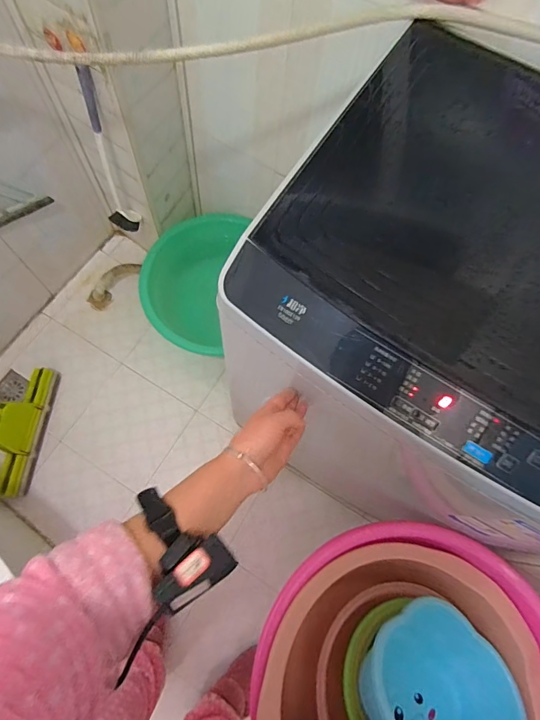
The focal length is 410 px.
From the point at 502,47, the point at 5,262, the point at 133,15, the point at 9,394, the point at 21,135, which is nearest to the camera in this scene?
the point at 502,47

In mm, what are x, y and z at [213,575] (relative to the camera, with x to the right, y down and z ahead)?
(-49, 186, 355)

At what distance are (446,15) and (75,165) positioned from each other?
1008 mm

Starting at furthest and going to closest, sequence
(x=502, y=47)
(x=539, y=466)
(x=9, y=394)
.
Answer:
(x=9, y=394)
(x=502, y=47)
(x=539, y=466)

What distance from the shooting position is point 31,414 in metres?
1.17

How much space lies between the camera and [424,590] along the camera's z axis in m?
0.72

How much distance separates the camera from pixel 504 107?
0.68m

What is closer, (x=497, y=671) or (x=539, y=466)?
(x=539, y=466)

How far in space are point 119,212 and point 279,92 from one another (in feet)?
1.84

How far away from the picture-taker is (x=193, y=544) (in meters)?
0.36

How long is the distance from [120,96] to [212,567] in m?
0.94

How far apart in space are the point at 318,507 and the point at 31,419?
876mm

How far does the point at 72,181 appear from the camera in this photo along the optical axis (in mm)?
1180

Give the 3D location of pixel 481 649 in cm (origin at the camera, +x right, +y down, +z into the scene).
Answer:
(34.3, 47.0, 67.9)

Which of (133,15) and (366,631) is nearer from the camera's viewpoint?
(366,631)

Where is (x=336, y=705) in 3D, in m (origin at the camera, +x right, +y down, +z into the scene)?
(0.105, 0.542, 0.652)

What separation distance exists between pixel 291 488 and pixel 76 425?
680mm

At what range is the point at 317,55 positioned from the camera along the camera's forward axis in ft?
2.56

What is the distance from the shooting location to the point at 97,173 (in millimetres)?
1242

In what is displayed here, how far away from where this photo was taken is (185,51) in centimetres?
62.8

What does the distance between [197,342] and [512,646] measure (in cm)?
97.0

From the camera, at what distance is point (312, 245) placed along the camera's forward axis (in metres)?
0.46

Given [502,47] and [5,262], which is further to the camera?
[5,262]
